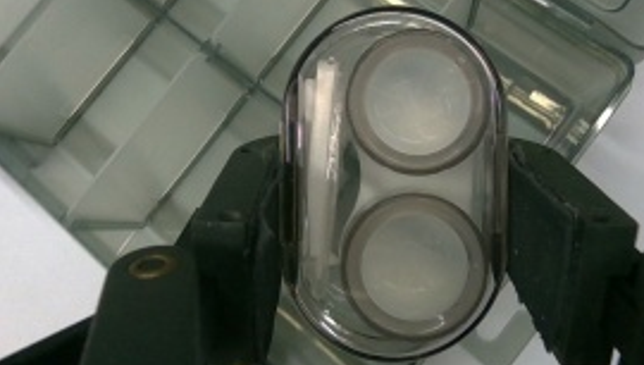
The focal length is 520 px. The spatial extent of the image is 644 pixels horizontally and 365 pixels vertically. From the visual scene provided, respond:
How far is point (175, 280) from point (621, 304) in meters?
0.06

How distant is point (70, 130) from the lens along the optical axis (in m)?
0.20

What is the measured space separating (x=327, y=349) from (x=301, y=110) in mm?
109

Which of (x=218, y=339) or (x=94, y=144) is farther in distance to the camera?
(x=94, y=144)

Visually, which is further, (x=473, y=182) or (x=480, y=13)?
(x=480, y=13)

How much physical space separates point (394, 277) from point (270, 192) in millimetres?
23

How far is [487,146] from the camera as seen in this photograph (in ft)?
0.26

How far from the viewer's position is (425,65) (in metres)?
0.08

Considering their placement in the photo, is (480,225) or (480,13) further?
(480,13)

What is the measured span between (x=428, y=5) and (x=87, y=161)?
13.8 cm

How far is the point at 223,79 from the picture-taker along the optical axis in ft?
0.55

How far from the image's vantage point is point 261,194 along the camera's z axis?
3.05 inches

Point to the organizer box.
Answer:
(139, 63)

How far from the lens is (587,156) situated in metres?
0.17

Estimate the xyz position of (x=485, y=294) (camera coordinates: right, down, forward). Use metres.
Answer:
(0.026, 0.018, 0.082)

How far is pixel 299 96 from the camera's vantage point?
0.283 ft

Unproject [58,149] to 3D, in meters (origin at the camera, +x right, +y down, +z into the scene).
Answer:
(-0.099, -0.013, 0.200)

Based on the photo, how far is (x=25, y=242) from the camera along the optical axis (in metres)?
0.20
